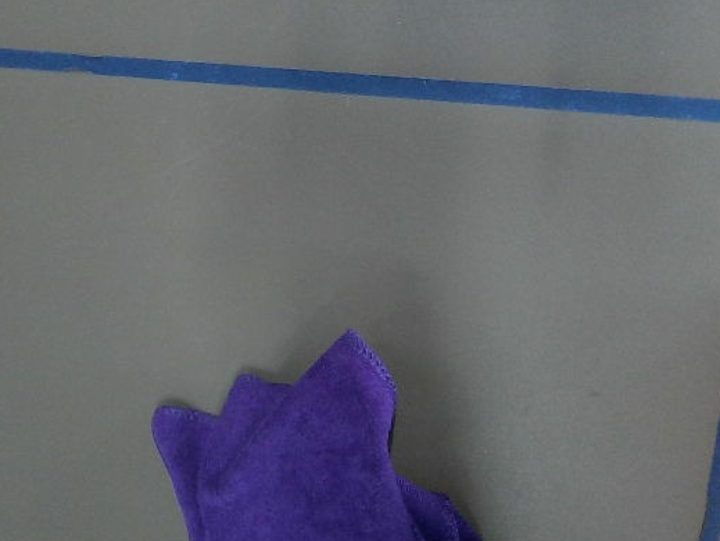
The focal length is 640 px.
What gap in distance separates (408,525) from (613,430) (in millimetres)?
110

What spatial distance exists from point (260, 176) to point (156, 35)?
8.9 centimetres

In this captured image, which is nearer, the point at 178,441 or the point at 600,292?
the point at 600,292

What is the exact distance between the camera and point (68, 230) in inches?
13.64

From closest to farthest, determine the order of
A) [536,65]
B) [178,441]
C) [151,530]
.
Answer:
[536,65], [178,441], [151,530]

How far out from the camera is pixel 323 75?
31.2cm

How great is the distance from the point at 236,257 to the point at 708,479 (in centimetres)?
25.5

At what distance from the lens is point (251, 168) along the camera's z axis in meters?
0.325

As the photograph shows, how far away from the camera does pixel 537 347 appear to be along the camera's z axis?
313 mm

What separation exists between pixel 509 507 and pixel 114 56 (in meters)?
0.306

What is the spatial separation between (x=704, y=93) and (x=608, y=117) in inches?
1.64

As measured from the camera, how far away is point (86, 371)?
356 mm

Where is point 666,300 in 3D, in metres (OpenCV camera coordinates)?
(0.143, 0.014, 0.300)

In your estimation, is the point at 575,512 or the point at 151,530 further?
the point at 151,530

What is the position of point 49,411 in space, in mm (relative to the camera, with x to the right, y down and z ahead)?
(-175, 79, 363)

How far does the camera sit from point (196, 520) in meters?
0.339

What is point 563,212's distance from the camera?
302 mm

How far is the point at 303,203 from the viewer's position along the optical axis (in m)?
0.323

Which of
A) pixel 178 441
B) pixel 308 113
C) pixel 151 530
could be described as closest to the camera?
pixel 308 113

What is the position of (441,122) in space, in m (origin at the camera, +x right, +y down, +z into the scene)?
(0.039, -0.071, 0.306)

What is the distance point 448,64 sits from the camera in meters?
0.301

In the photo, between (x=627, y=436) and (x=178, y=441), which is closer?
(x=627, y=436)

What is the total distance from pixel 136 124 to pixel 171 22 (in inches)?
2.13
